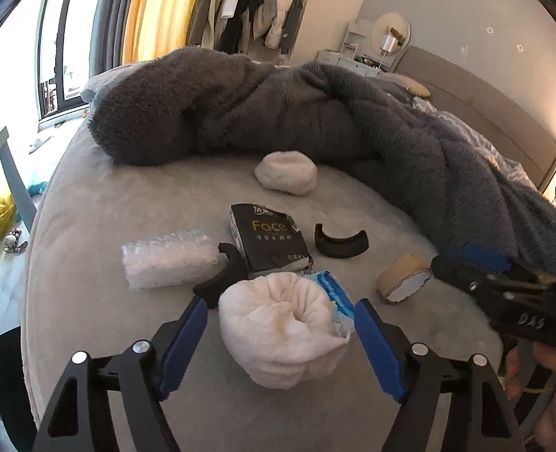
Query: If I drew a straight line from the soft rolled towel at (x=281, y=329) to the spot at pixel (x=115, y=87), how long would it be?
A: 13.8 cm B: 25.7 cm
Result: B
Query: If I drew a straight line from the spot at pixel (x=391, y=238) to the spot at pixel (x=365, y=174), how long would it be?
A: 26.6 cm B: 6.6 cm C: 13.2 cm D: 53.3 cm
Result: C
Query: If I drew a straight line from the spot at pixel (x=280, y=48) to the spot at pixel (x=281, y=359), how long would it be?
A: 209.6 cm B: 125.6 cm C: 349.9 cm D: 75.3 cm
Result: A
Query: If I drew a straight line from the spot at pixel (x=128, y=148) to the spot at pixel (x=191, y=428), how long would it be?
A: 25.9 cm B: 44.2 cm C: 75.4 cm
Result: A
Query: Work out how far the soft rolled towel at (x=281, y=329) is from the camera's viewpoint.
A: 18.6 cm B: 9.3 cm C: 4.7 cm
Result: B
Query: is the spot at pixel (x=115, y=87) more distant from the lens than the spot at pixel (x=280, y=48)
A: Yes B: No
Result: B
